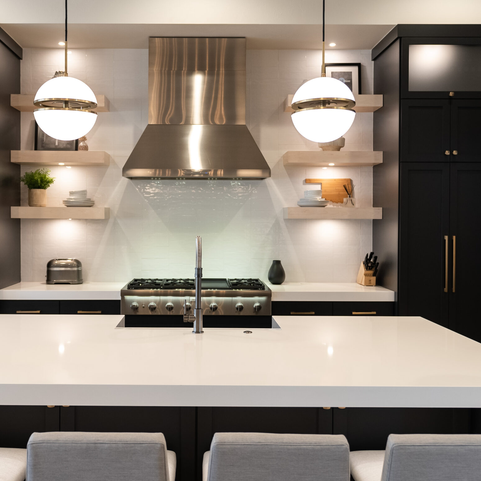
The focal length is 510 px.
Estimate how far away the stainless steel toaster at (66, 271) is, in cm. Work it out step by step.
Endpoints: (46, 271), (82, 271)
Actual size ≈ 29.3 cm
Size in the image = 82 - 46 = 36 px
Distance = focal length * actual size / size in the image = 510 * 29.3 / 36 = 415.1 cm
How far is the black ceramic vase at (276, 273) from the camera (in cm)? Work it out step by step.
Endpoints: (276, 259), (276, 284)
Actual size ≈ 20.7 cm
Size in the image = 284 - 259 = 25 px
Distance = focal length * actual size / size in the image = 510 * 20.7 / 25 = 422.3 cm
